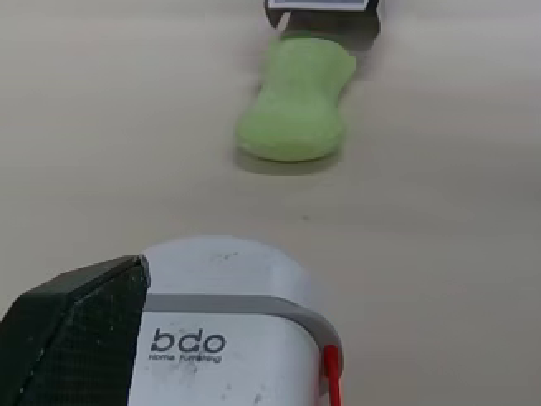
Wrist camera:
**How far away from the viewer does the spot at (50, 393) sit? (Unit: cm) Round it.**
Roughly 7 cm.

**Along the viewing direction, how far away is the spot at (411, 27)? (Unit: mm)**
It's 403 mm away.

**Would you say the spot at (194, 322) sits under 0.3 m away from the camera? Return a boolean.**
True

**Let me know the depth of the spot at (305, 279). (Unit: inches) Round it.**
Around 7 in.

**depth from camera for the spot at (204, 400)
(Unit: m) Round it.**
0.15 m, roughly.

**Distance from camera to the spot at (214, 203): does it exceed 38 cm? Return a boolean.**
False

